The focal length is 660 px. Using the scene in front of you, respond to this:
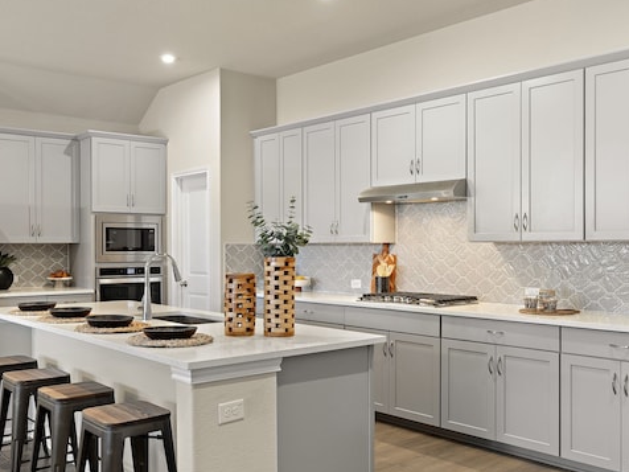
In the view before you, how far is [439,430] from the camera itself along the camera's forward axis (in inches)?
185

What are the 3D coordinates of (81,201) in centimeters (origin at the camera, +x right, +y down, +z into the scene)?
(-249, -37, 695)

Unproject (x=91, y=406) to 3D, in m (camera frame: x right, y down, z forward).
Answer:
(-1.13, 0.86, 3.27)

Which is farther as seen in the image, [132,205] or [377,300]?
[132,205]

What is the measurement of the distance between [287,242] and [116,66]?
4.07m

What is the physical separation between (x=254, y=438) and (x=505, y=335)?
212 cm

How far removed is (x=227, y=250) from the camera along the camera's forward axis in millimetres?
6494

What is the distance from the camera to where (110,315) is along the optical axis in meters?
3.85

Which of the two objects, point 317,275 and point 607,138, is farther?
point 317,275

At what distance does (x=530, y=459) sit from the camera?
419cm

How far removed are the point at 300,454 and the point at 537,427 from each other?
183 centimetres

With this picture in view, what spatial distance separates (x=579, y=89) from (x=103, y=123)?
526 centimetres

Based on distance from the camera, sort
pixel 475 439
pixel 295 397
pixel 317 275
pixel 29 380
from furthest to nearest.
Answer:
pixel 317 275, pixel 475 439, pixel 29 380, pixel 295 397

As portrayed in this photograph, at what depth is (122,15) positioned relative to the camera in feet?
16.3

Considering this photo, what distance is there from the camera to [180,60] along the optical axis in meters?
6.22

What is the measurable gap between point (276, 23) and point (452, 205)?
6.58ft

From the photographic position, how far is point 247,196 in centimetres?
671

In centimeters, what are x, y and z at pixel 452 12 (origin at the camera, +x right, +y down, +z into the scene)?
(103, -167, 503)

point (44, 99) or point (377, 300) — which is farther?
point (44, 99)

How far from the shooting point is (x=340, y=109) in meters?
6.25

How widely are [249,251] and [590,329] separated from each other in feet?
11.9

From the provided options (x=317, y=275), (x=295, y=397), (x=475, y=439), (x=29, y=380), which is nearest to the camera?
(x=295, y=397)

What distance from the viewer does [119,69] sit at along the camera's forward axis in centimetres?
651
